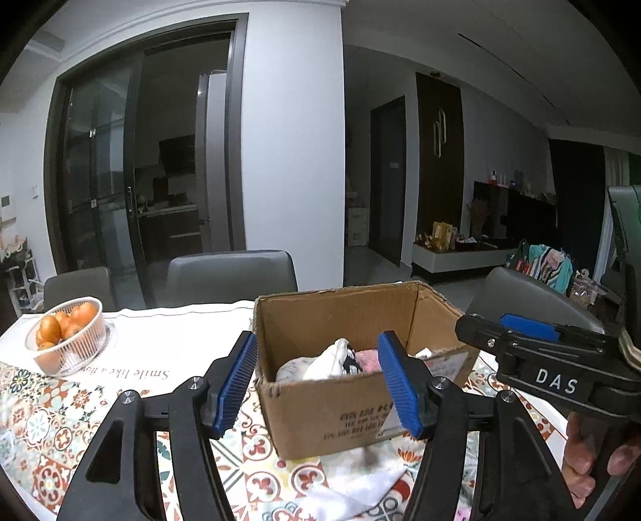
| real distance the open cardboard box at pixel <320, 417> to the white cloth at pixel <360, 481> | 115 mm |
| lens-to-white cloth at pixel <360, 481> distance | 201 mm |
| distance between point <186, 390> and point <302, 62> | 1603 mm |
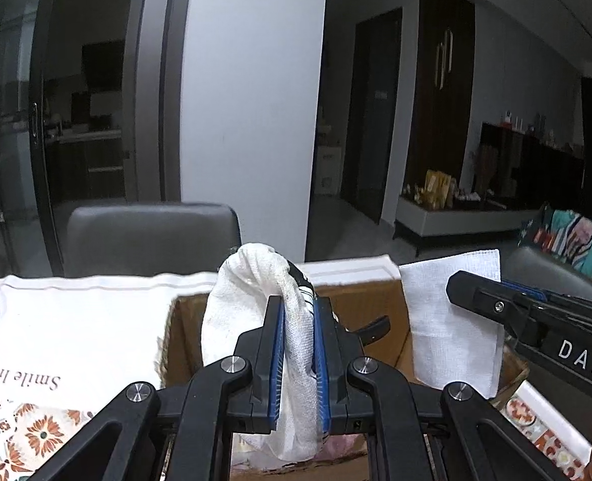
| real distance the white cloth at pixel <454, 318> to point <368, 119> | 3212 mm |
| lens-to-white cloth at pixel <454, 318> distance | 157 mm |
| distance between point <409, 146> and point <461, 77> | 860 mm |
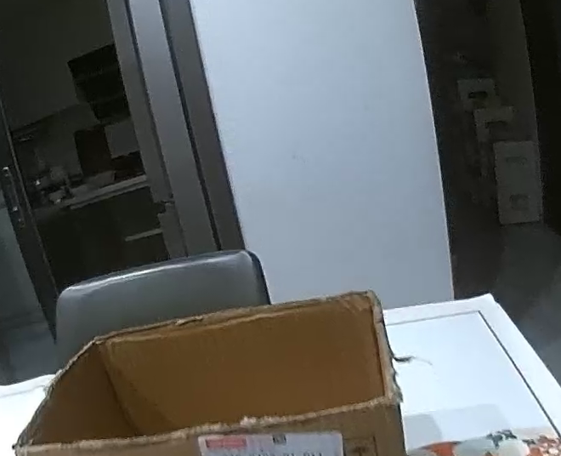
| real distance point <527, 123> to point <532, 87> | 282 mm |
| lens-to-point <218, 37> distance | 1420 mm |
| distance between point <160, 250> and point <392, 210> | 2428 mm |
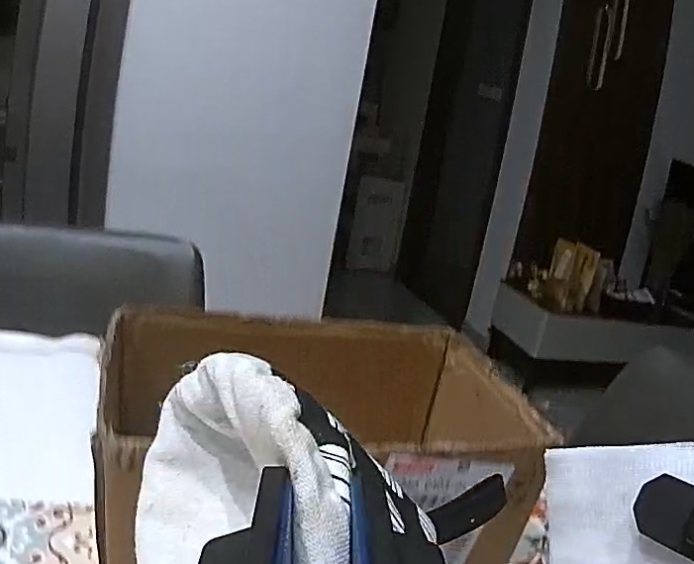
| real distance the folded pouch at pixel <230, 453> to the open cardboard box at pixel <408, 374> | 301 mm |
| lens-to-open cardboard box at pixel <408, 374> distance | 433 mm |
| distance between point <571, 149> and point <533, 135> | 192 mm |
